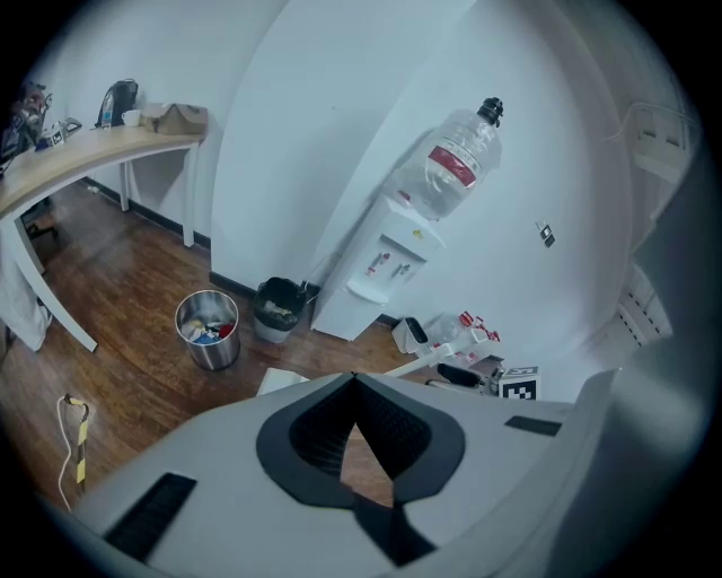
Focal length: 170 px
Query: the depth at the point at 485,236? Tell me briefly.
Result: The scene depth at the point at 485,236 is 90.1 cm.
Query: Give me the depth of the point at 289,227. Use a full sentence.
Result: From where the picture was taken, the point at 289,227 is about 67.5 cm away.
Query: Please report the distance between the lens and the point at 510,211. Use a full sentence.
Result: From the viewpoint of this photo, the point at 510,211 is 78.2 cm away.
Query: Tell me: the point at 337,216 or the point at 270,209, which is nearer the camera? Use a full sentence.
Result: Comparing the point at 337,216 with the point at 270,209, the nearer to the camera is the point at 270,209.
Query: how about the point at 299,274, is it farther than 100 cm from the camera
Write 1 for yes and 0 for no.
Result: 0
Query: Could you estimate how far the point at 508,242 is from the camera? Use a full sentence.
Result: The point at 508,242 has a depth from the camera of 91.1 cm.
